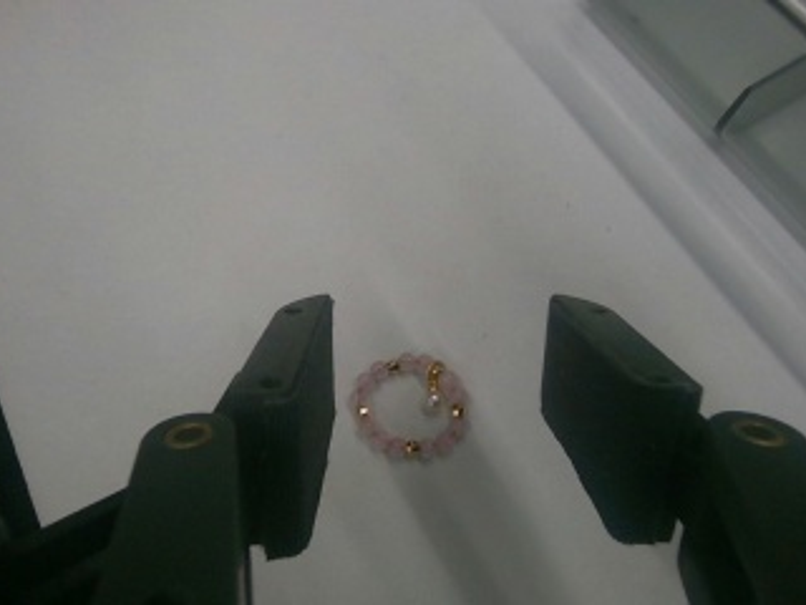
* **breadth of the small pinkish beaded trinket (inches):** 1.1
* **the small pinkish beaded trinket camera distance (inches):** 5.3
